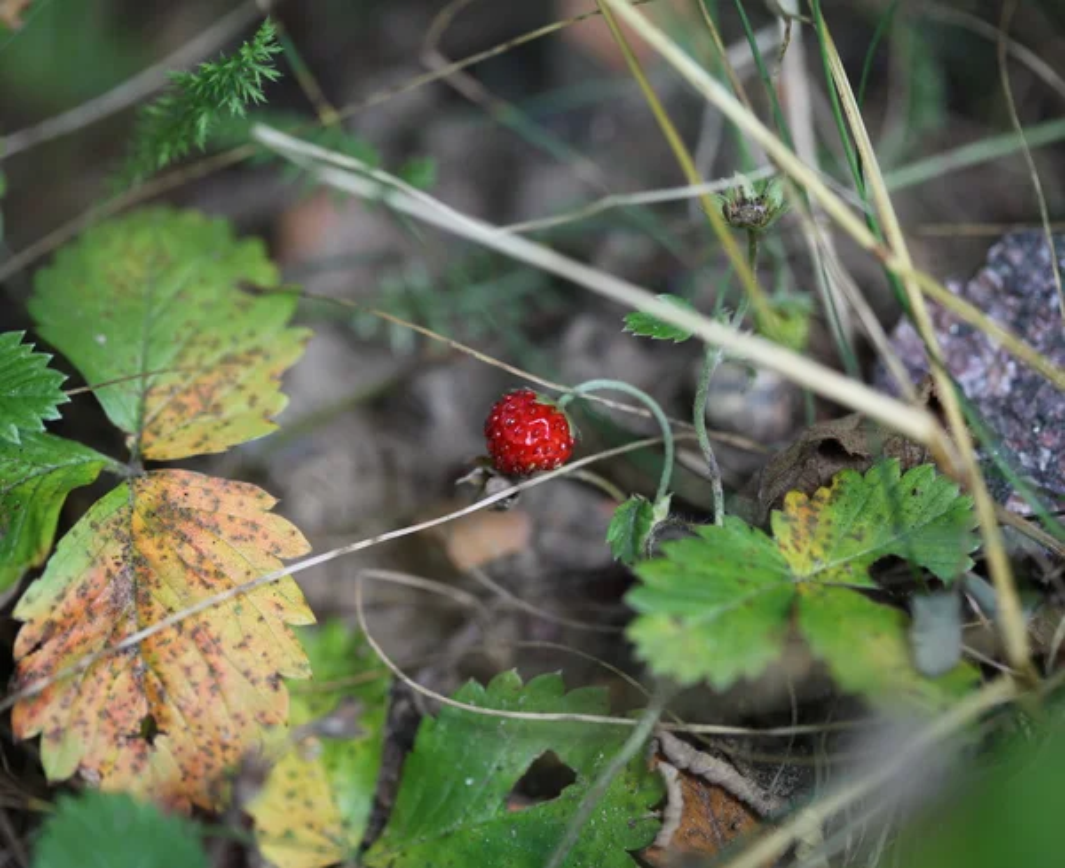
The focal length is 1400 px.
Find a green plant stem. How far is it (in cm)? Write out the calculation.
Pixel: (703, 396)
Edges: (714, 520), (749, 233)
Apparent size = √((749 - 714)² + (520 - 233)²) = 289 px
True size ≈ 3.7 cm
Depth = focal length × true size / apparent size = 1400 × 3.7 / 289 = 17.9 cm
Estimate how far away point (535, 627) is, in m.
0.220
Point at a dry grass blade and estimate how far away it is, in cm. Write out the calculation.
Pixel: (616, 291)
Edges: (254, 132), (946, 441)
Apparent size = √((946 - 254)² + (441 - 132)²) = 758 px
True size ≈ 8.9 cm
Depth = focal length × true size / apparent size = 1400 × 8.9 / 758 = 16.4 cm
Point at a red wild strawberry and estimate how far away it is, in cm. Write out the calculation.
Pixel: (528, 434)
Edges: (489, 418), (572, 453)
Apparent size = √((572 - 489)² + (453 - 418)²) = 90 px
True size ≈ 1.2 cm
Depth = focal length × true size / apparent size = 1400 × 1.2 / 90 = 18.7 cm
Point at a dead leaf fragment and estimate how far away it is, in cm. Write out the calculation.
Pixel: (831, 458)
Edges: (760, 481), (911, 441)
Apparent size = √((911 - 760)² + (481 - 441)²) = 156 px
True size ≈ 2.2 cm
Depth = focal length × true size / apparent size = 1400 × 2.2 / 156 = 19.7 cm
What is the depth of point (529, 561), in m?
0.231
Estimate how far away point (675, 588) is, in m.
0.164
